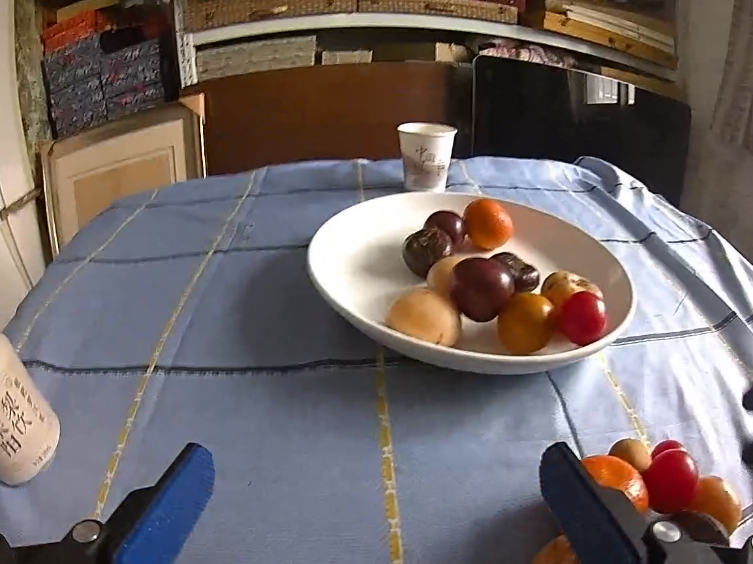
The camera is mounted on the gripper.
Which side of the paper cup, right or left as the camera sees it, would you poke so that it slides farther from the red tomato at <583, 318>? right
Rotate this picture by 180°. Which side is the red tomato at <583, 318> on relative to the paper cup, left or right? left
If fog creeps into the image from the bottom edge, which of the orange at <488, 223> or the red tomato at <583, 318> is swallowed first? the red tomato
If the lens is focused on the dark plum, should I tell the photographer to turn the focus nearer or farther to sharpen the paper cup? farther
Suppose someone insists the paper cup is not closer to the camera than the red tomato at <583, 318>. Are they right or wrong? right
